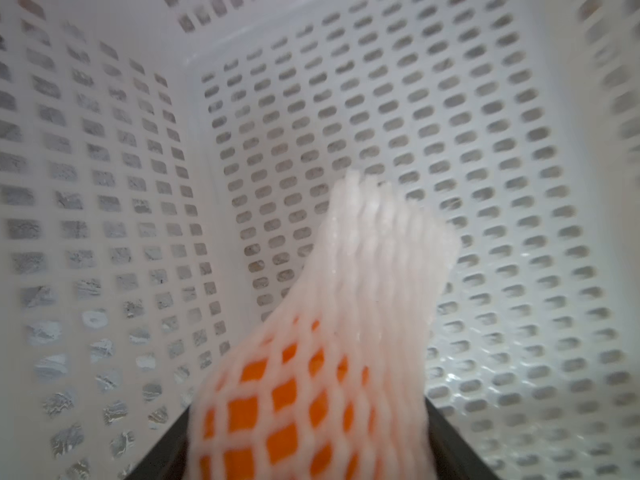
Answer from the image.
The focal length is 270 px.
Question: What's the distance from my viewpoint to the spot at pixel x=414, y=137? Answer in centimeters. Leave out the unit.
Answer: 14.5

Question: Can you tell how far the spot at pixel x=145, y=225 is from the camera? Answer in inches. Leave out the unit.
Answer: 4.9

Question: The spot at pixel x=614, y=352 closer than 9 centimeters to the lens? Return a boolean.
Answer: false

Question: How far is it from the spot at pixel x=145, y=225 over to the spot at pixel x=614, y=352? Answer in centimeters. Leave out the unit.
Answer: 22.6

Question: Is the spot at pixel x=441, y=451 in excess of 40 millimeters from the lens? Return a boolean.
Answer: true

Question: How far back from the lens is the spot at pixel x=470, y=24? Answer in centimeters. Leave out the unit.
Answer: 14.3

